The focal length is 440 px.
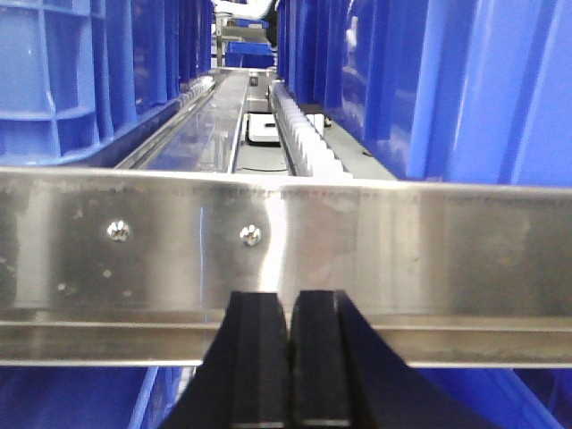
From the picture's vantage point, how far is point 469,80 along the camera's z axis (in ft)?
0.687

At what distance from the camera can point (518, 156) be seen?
0.220 m

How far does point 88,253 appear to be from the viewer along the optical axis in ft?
0.660

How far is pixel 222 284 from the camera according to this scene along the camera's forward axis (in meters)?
0.207

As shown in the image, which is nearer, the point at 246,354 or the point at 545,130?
the point at 246,354

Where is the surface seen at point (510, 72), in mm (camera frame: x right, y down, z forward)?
(107, -60, 211)

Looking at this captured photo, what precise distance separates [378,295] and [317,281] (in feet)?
0.105

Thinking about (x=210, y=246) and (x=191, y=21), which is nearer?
(x=210, y=246)

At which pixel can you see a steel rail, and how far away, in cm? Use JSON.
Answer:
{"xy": [402, 242], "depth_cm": 21.1}

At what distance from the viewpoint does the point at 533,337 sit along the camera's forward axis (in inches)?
9.05

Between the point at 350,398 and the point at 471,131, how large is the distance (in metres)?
0.178

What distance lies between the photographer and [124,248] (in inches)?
7.99

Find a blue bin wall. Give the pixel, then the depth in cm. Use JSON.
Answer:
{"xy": [483, 89], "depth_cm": 21.3}

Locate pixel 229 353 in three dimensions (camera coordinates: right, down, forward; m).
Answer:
(-0.011, 0.030, 0.085)

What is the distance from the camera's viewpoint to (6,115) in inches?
8.36

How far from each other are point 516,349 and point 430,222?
0.288 feet

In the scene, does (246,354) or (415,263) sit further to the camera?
(415,263)

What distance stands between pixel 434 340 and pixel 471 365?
2.6 centimetres

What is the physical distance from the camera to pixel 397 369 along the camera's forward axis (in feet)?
0.253
